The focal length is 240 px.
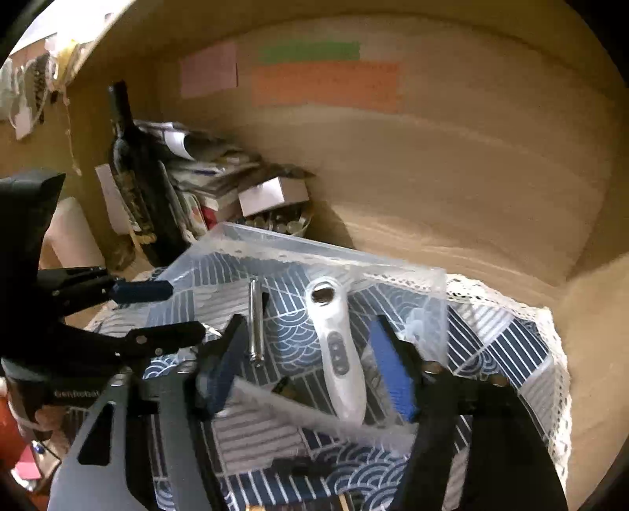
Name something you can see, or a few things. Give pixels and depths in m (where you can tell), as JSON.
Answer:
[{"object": "silver metal rod", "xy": [256, 322], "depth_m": 0.243}, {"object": "dark wine bottle", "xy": [133, 188], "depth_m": 0.249}, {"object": "clear plastic bin", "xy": [393, 271]}]

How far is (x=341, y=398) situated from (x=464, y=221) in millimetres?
256

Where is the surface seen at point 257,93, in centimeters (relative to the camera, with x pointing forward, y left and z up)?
(28.8, 7.5, 24.4)

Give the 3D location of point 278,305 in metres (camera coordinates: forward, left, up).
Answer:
(0.273, 0.034, -0.051)

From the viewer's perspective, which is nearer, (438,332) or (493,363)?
(438,332)

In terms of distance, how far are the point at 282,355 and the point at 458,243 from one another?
0.265 meters

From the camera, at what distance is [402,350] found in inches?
3.46

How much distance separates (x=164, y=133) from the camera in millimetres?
247

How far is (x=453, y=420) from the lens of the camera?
5.0cm

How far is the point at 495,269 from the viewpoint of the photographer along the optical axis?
0.272m

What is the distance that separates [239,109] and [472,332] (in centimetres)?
44.8

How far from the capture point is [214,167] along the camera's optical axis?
0.924 feet

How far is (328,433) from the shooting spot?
0.533 feet

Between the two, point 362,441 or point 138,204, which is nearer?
point 362,441

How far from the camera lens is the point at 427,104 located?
0.680 ft

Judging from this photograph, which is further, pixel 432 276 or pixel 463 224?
pixel 463 224

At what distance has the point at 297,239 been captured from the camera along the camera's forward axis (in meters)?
0.250

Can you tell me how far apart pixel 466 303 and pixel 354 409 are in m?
0.191
